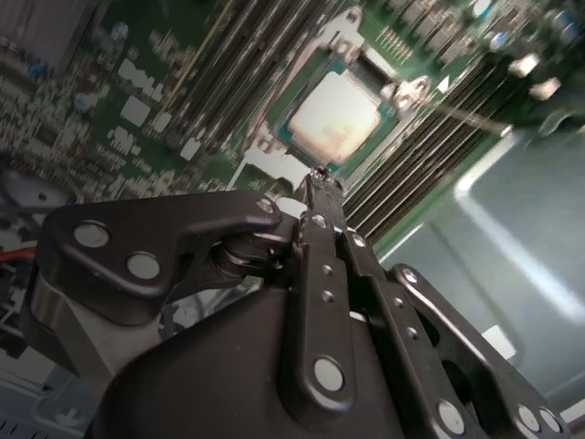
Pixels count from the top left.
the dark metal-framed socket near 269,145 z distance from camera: 21.7 cm
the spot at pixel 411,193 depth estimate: 23.9 cm
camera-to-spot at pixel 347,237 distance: 12.8 cm
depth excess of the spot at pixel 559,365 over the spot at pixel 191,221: 4.4 cm
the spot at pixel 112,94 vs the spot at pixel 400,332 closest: the spot at pixel 400,332
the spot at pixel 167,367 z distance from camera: 5.8 cm
